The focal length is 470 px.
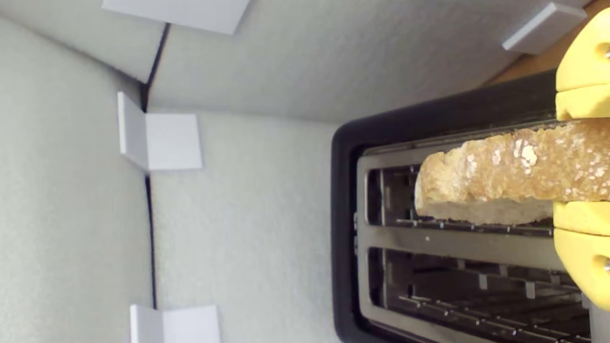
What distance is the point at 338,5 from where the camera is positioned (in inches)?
18.50

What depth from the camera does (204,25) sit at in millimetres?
461

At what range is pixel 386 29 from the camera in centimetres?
51.1

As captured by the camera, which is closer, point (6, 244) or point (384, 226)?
point (6, 244)

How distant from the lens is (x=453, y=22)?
20.37 inches

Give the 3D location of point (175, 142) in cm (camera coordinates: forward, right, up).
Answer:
(55.3, -15.2, 3.4)

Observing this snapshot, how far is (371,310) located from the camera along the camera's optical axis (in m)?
0.447

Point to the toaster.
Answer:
(344,230)

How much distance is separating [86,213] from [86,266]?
0.158ft

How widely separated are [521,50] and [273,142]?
32.0cm

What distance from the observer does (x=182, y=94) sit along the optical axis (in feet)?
1.843

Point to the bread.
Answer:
[534, 170]

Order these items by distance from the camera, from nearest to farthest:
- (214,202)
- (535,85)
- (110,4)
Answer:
1. (535,85)
2. (110,4)
3. (214,202)

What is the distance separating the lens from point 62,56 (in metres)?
0.449

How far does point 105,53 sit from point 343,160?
10.44 inches

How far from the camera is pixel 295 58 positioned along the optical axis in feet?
1.749

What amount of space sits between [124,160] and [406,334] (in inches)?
12.70

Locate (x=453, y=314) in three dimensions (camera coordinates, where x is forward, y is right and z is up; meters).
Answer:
(0.396, 0.123, -0.118)

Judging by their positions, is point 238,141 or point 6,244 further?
point 238,141
